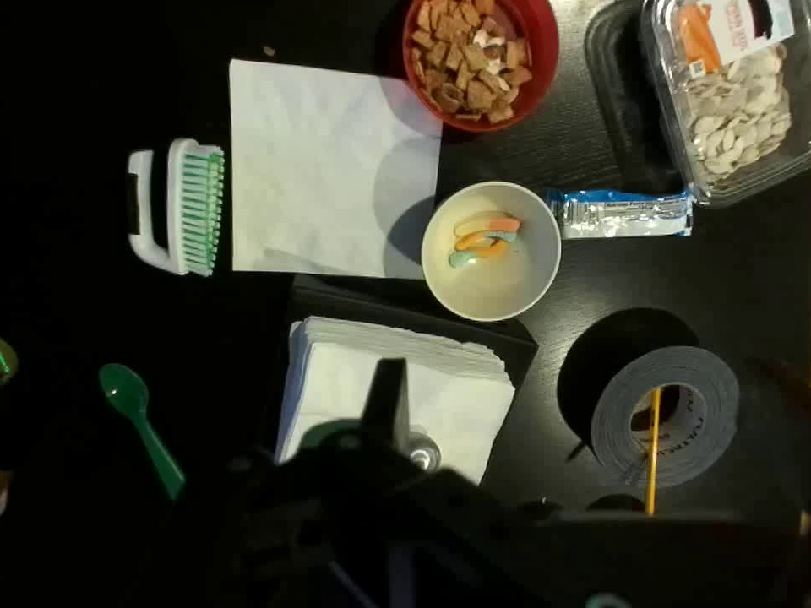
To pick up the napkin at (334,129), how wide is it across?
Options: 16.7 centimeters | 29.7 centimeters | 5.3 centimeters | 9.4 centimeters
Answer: 16.7 centimeters
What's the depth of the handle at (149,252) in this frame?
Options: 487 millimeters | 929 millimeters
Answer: 487 millimeters
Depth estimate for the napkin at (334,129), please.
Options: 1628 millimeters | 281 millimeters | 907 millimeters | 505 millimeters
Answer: 505 millimeters
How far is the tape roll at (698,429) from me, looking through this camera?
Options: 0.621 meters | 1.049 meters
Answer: 0.621 meters
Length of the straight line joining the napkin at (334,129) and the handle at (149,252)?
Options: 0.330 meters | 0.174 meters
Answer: 0.174 meters
